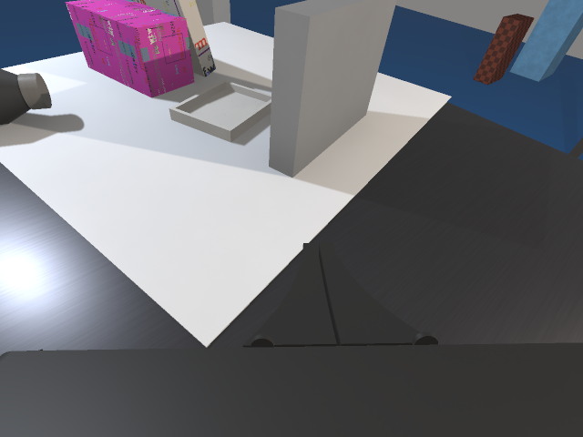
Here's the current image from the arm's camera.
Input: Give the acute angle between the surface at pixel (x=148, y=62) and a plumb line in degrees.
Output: 1°
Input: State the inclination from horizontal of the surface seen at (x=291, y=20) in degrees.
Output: 90°
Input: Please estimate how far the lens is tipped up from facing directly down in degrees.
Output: 45°
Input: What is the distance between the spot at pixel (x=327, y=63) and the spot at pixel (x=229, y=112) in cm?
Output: 13.9cm
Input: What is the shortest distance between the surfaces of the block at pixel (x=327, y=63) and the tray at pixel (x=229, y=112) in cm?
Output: 5.0cm
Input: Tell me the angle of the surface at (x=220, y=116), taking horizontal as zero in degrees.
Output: 0°
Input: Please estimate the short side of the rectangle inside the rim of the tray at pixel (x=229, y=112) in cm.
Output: 6.5cm
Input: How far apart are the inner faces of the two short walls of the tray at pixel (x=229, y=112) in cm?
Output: 8.3cm
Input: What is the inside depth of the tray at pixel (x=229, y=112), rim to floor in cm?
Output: 0.8cm
